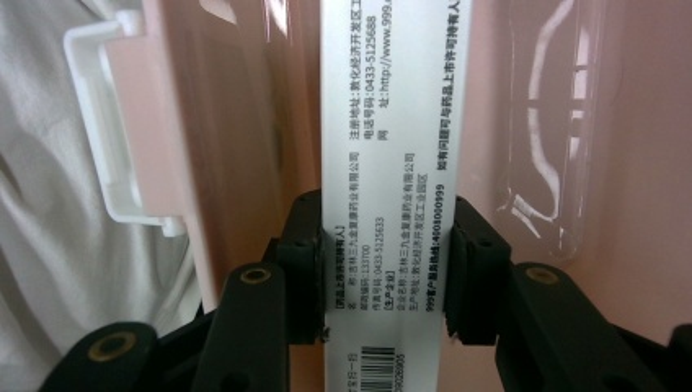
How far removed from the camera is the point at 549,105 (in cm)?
17.9

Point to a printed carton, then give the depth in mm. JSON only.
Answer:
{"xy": [392, 164], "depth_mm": 79}

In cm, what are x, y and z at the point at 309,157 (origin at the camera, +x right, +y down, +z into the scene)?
(-1.9, -2.0, 18.9)

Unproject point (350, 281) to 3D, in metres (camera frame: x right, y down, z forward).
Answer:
(0.001, 0.021, 0.086)

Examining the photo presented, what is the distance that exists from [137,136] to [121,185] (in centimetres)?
3.1

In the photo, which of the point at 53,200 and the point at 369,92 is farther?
the point at 53,200

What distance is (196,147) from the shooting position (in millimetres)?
69

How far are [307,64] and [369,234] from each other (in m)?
0.123

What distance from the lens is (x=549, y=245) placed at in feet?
0.646

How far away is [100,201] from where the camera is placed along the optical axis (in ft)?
0.631

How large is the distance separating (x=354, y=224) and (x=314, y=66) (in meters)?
0.120

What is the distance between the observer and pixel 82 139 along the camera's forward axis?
0.181m

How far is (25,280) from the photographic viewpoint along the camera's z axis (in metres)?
0.180

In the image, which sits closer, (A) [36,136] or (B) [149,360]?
(B) [149,360]

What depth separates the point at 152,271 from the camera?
0.754 ft

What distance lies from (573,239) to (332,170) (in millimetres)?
177

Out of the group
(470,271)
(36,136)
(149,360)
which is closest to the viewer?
(149,360)

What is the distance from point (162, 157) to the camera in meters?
0.065
